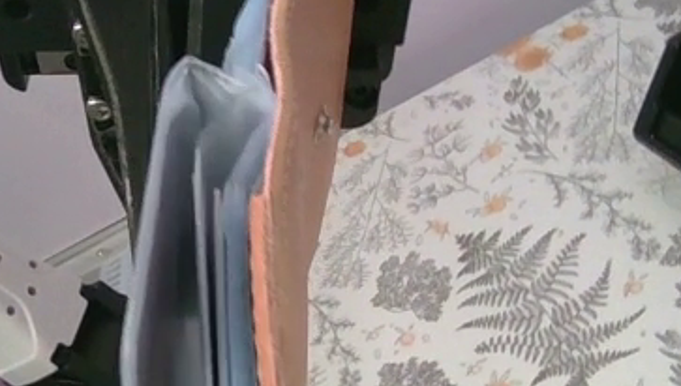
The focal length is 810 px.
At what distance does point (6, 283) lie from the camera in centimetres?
43.6

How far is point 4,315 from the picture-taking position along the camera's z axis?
430mm

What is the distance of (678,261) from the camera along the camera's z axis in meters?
0.506

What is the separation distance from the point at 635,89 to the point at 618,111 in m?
0.024

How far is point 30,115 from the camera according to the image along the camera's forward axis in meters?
0.729

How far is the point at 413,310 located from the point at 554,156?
0.153 m

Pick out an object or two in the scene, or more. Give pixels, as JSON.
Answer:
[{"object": "holder", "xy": [289, 214]}]

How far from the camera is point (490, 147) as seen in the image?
2.134 feet

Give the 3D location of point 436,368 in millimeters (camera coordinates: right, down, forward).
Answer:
(59, 112, 529)

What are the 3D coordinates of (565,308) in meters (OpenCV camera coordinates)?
(0.135, 0.071, 0.516)

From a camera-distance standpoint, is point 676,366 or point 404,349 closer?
point 676,366

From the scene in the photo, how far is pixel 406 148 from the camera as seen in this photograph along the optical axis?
695 mm

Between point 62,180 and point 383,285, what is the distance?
14.39 inches

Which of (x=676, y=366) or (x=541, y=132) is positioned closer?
(x=676, y=366)

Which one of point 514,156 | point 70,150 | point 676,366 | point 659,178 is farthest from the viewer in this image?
point 70,150

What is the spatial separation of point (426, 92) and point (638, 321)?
311 mm

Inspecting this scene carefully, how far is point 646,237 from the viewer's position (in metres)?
0.527

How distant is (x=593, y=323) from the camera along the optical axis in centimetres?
50.1
